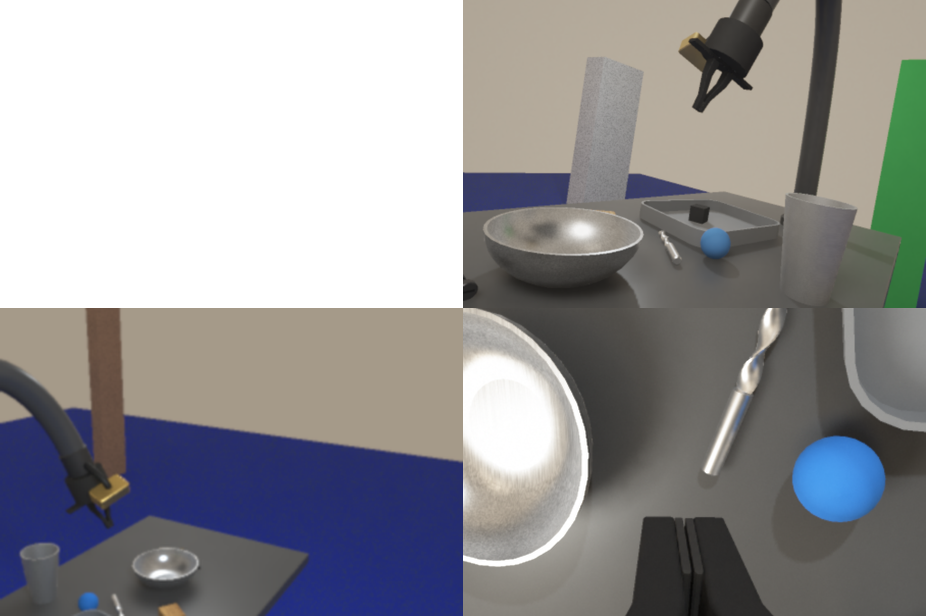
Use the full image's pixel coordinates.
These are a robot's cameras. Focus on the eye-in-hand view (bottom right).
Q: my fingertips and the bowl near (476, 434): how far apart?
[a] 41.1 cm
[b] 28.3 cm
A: b
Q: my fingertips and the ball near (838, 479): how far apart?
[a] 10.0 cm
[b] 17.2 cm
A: b
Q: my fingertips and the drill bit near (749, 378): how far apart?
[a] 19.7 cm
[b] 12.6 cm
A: a
